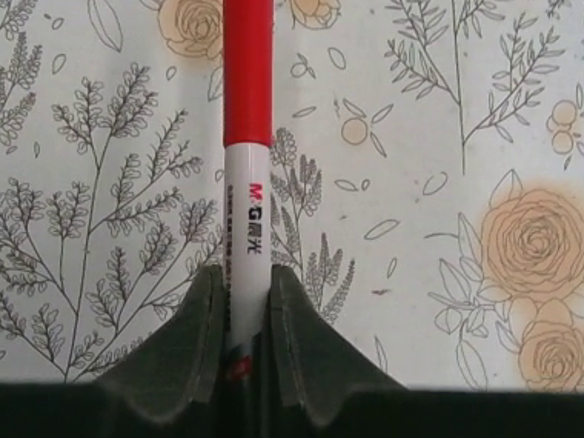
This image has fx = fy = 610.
Query: Quick one: depth of point (x=140, y=26)?
Result: 19.6 centimetres
Query: Camera-to-point (x=577, y=285) range?
Result: 22.2 centimetres
Query: Tell me if point (x=188, y=209) is beyond 50 centimetres from the camera.
Result: no
Query: From where this photo was taken, how far away is point (x=523, y=363)?
Result: 21.9 centimetres
Query: what depth is point (x=157, y=251) at
Result: 19.9 centimetres
